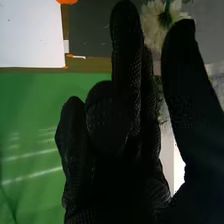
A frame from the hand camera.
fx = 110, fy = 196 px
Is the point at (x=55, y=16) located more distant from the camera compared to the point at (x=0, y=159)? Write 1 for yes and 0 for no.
0
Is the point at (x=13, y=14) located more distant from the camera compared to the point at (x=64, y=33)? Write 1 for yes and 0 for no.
0
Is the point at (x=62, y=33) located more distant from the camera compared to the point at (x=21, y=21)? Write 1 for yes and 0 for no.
1
